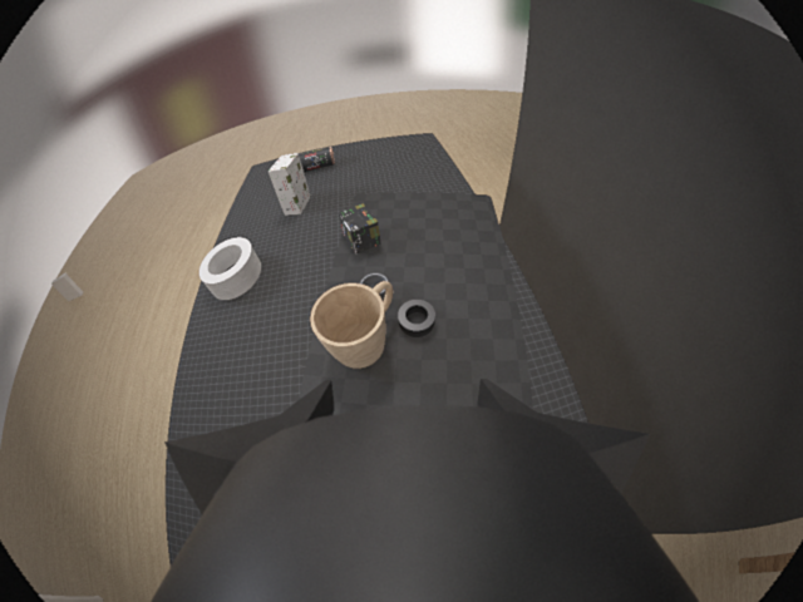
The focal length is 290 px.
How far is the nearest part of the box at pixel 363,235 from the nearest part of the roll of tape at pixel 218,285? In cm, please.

approximately 17 cm

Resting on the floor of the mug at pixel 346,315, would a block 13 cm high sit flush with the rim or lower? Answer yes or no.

no

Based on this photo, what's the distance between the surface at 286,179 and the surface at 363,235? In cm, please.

approximately 22 cm

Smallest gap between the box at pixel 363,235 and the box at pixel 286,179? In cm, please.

approximately 14 cm

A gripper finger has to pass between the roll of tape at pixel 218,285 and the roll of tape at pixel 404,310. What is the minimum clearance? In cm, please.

approximately 28 cm

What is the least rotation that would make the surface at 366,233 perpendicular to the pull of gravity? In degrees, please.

approximately 89 deg

